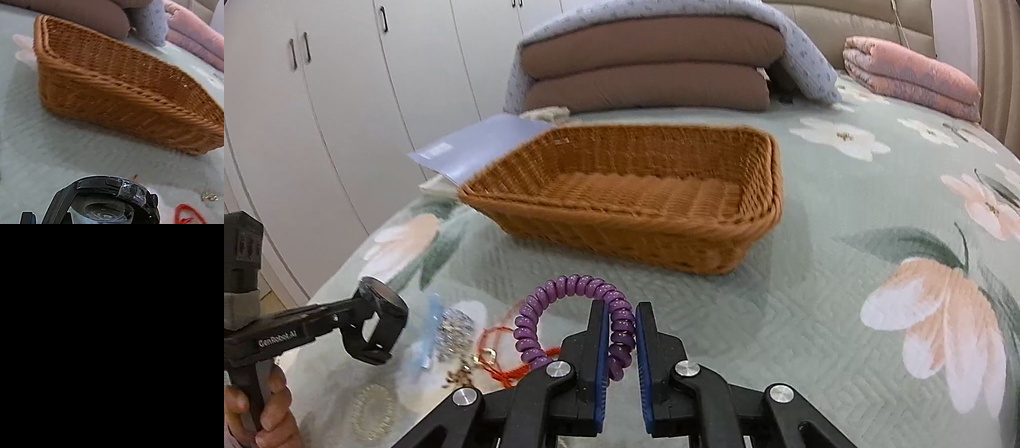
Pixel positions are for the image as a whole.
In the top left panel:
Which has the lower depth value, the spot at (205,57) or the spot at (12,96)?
spot at (12,96)
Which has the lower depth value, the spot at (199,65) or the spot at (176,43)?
spot at (199,65)
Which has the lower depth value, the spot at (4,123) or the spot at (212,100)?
spot at (4,123)
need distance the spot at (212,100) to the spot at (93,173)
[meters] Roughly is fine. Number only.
0.26
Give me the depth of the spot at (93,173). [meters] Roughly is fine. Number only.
0.22
